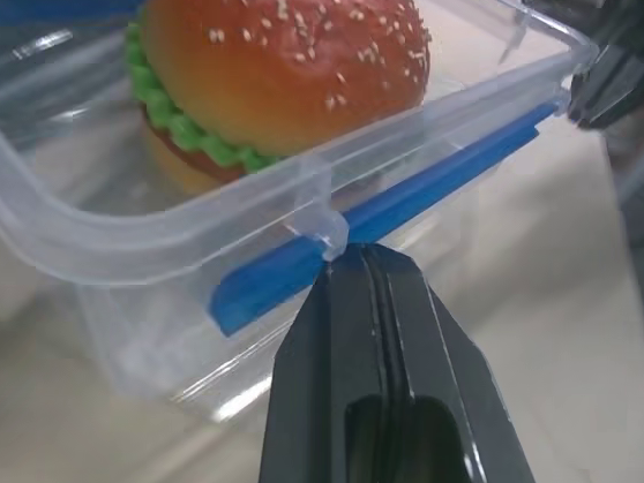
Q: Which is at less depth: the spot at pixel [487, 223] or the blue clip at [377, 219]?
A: The blue clip at [377, 219]
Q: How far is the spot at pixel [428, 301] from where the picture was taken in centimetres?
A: 7.2 centimetres
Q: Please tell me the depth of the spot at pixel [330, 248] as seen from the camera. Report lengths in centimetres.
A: 8.5 centimetres
